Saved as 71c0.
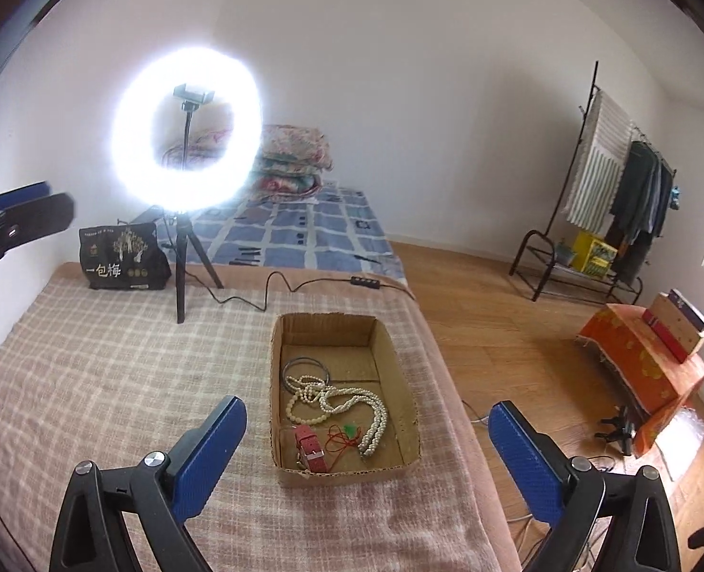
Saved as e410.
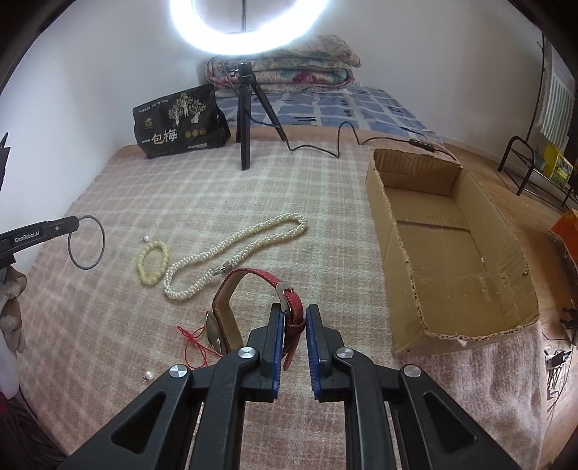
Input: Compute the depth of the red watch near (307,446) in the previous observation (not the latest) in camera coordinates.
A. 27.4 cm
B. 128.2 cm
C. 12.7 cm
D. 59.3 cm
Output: A
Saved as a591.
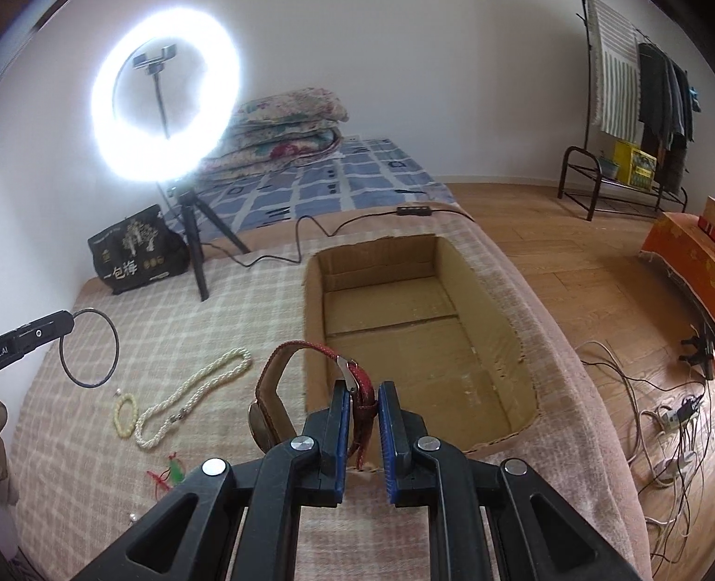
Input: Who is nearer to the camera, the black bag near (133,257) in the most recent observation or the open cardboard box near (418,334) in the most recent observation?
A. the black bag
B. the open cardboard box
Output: B
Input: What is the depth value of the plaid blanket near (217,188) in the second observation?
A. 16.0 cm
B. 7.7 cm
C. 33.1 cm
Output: C
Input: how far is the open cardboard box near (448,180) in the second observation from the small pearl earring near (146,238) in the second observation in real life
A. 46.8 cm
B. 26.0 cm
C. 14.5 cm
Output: A
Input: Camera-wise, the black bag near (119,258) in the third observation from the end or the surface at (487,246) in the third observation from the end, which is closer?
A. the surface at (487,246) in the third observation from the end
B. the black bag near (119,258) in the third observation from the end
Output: B
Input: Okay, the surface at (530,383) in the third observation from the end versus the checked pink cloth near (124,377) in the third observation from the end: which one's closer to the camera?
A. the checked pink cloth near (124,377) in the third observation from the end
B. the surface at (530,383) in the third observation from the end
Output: A
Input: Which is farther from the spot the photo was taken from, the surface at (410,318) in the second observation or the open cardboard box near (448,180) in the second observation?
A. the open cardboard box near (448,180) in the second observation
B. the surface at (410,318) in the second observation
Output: A
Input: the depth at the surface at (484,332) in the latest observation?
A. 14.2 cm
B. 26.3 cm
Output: B
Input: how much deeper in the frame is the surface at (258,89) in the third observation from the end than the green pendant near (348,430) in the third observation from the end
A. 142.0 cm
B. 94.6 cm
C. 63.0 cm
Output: B
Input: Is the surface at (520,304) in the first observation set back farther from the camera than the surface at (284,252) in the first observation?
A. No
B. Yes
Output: B
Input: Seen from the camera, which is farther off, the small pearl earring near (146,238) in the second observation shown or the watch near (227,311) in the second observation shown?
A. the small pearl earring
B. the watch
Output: A
